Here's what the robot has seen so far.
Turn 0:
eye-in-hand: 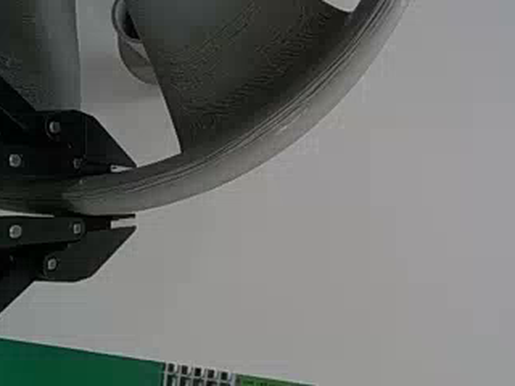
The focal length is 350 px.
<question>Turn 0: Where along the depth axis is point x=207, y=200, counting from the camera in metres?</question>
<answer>Around 0.346 meters.</answer>
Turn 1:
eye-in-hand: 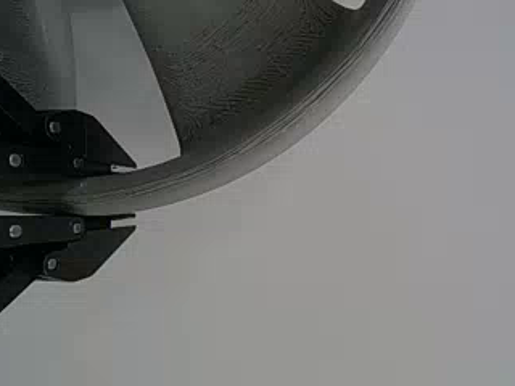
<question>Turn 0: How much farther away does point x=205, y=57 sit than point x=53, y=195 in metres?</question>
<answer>Around 0.021 meters.</answer>
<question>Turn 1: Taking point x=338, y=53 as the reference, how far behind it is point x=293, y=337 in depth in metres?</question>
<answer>Around 0.120 meters.</answer>
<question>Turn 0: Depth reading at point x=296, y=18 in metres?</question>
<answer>Around 0.134 meters.</answer>
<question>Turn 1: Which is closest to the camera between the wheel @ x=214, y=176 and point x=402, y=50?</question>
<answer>The wheel @ x=214, y=176.</answer>
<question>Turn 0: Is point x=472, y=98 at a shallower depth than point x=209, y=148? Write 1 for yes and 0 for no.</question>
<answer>0</answer>
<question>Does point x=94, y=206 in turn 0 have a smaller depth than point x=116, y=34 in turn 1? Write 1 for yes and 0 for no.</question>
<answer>1</answer>
